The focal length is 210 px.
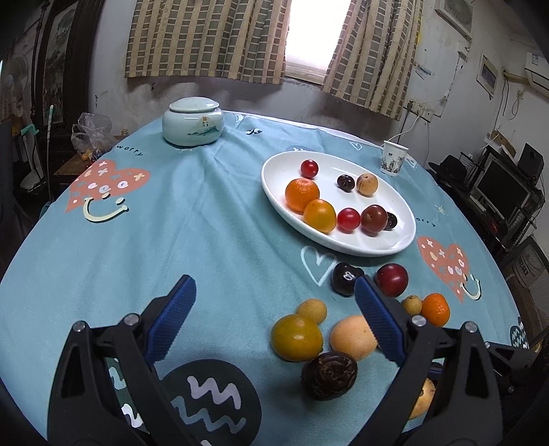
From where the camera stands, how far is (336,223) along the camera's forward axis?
0.252 m

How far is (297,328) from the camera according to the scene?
0.138 m

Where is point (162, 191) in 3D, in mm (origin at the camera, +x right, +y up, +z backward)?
(-155, 36, -261)

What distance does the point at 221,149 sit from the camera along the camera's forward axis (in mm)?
394

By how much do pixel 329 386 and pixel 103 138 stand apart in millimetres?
1123

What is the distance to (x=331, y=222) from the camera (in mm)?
244

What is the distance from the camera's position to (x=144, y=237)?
19.9 centimetres

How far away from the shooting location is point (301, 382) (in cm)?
12.7

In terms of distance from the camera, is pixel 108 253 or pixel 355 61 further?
pixel 355 61

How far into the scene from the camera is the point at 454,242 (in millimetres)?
314

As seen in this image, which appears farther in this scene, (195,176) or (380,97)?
(380,97)

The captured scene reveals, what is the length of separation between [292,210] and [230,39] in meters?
0.897

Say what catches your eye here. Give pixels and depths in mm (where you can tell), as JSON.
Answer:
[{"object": "white glazed oval plate", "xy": [371, 245]}, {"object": "soft teal tablecloth", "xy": [206, 223], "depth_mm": 238}, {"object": "paper cup", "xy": [394, 159], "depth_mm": 461}, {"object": "lidded pale celadon jar", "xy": [193, 122], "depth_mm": 350}]

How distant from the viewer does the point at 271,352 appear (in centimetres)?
14.6

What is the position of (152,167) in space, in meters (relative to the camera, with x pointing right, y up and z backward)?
(-0.202, 0.082, -0.301)

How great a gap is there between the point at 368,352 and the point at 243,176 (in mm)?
294

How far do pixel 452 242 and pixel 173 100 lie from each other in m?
1.317

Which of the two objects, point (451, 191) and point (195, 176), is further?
point (451, 191)
